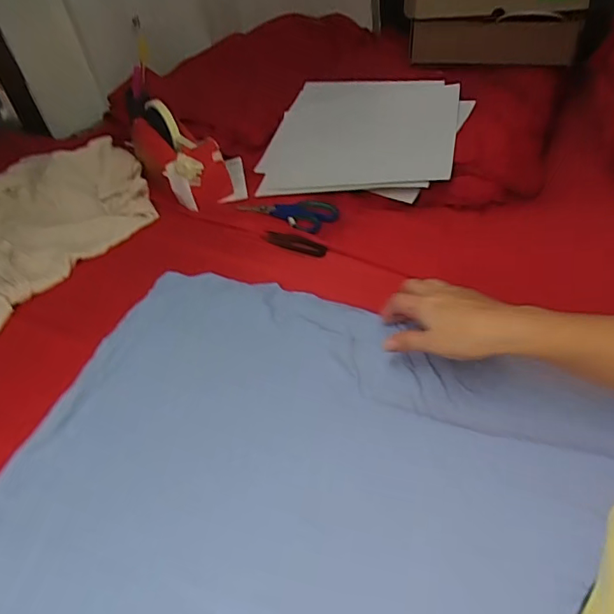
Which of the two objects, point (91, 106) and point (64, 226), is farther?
point (91, 106)

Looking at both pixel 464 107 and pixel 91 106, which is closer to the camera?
pixel 464 107

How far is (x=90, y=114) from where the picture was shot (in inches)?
44.21

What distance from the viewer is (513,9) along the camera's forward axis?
80.4 centimetres

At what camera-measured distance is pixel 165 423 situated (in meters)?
0.490

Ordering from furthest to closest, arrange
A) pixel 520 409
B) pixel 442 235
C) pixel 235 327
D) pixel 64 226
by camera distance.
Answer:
pixel 64 226 → pixel 442 235 → pixel 235 327 → pixel 520 409

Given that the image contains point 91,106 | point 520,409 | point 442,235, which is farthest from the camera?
point 91,106

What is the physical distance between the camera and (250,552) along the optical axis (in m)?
0.403

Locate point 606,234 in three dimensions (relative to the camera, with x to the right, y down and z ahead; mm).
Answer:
(396, -96, 668)

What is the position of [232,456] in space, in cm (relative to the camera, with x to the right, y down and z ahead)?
(-6.8, 13.7, 46.3)

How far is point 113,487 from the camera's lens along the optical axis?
1.473 ft

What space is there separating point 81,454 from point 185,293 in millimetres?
221

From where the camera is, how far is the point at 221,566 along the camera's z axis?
15.67 inches

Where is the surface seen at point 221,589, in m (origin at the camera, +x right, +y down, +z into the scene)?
(-0.065, 0.215, 0.385)

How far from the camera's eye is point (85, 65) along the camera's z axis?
1.057 m

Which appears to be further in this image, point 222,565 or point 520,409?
point 520,409

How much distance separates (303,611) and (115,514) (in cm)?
18.0

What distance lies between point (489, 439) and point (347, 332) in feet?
0.586

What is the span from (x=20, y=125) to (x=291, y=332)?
998 millimetres

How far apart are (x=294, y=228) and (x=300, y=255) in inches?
1.94

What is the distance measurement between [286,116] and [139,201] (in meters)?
0.340

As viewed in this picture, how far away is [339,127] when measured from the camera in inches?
37.28

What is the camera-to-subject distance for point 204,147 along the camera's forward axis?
74.2cm
